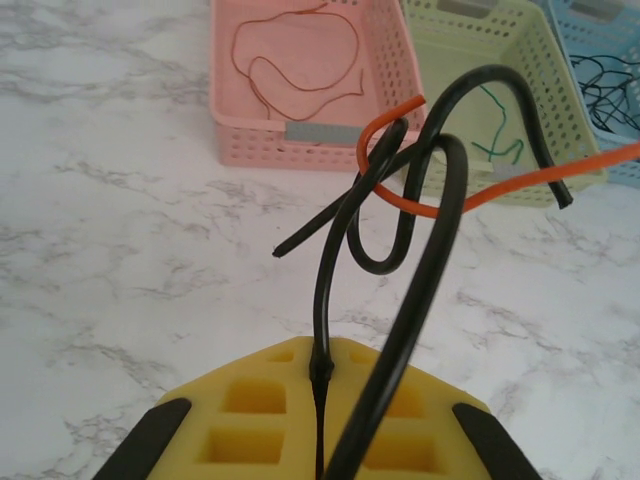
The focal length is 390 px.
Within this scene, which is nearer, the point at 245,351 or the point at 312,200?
the point at 245,351

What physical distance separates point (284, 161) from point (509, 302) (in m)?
0.282

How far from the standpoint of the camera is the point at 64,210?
0.351 m

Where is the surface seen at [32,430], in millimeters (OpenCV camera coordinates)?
(-207, 138, 280)

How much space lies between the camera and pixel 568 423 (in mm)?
373

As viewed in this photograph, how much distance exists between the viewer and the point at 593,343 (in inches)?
16.45

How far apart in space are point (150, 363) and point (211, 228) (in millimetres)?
131

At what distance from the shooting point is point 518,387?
0.377m

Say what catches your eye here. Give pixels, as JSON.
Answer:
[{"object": "orange-red cable", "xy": [520, 183]}, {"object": "black cable", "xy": [322, 300]}]

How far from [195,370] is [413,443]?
29.6 cm

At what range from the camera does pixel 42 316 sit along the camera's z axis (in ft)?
1.021

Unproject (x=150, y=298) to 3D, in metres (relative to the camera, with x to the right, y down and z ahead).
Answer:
(-0.145, 0.051, 0.336)

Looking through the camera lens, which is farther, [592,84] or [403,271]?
[592,84]

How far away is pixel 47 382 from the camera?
0.962 feet

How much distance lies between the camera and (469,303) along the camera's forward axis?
40.5 cm

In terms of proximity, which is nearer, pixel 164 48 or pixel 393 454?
pixel 393 454

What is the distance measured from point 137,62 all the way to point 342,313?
1.188 ft

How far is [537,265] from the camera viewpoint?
1.462ft
